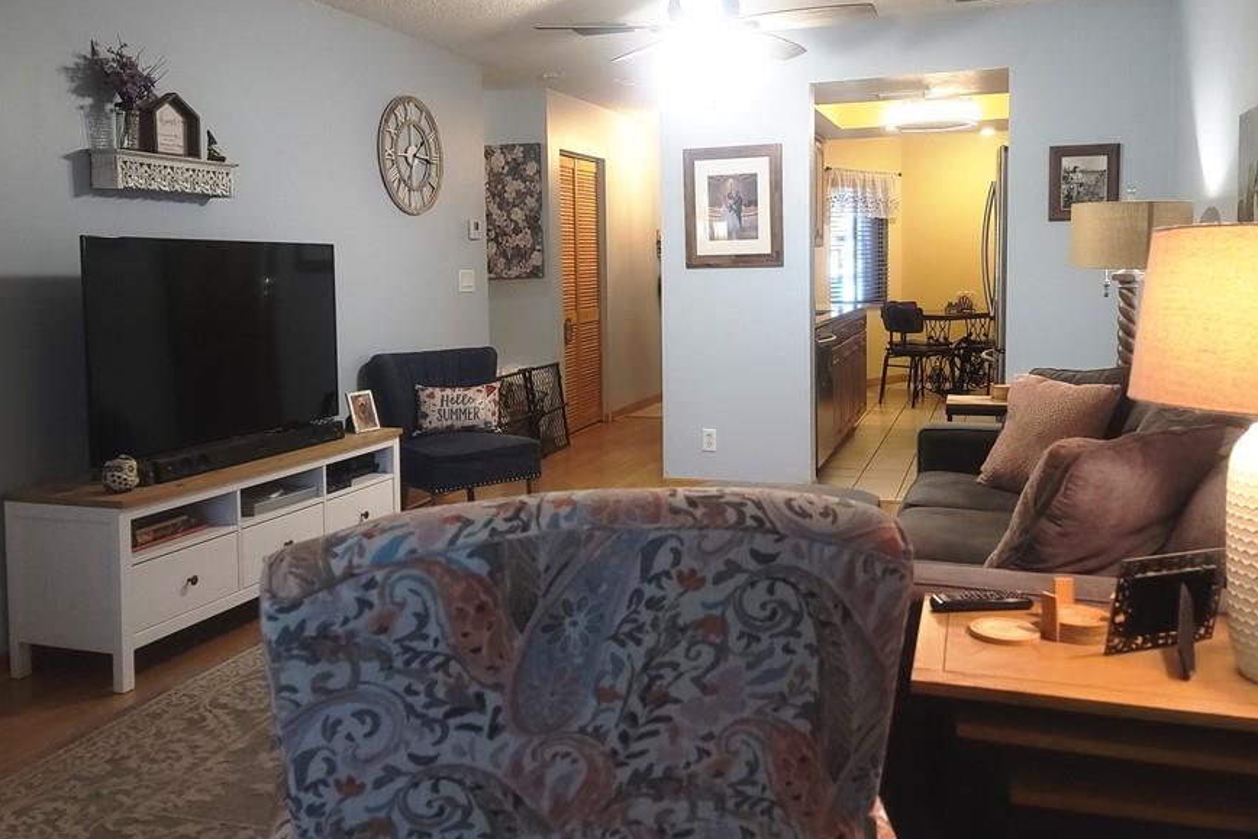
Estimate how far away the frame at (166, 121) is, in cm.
387.2
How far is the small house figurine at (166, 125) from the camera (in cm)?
387.2
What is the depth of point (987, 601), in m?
1.861
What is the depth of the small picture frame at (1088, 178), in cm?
505.0
